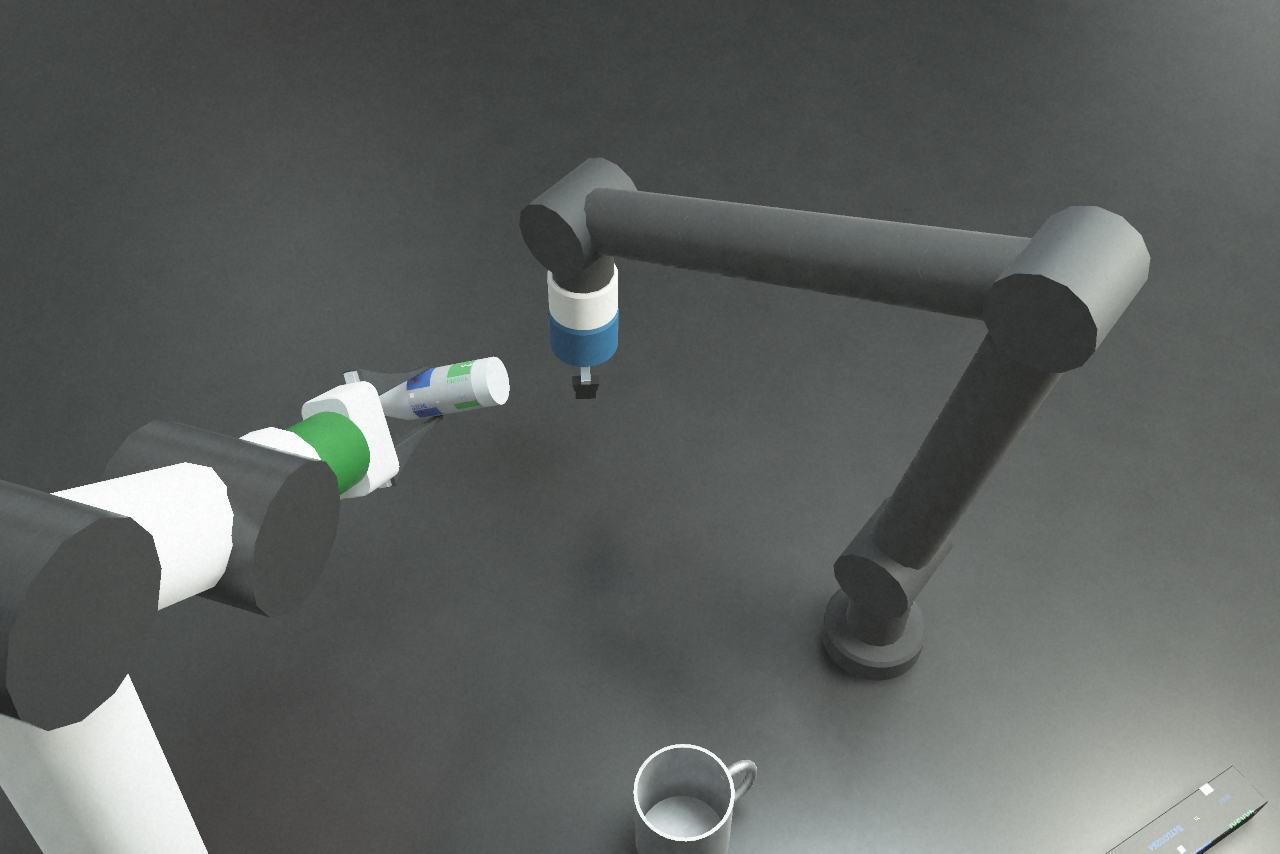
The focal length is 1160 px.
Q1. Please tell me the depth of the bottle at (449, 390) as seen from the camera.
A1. 104.2 centimeters

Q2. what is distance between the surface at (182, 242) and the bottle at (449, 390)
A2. 83.8 centimeters

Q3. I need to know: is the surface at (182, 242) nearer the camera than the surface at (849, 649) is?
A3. No

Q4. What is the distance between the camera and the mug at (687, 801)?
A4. 112.6 centimeters

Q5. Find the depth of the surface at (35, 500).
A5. 57.3 centimeters

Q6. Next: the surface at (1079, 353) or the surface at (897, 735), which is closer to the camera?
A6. The surface at (1079, 353)

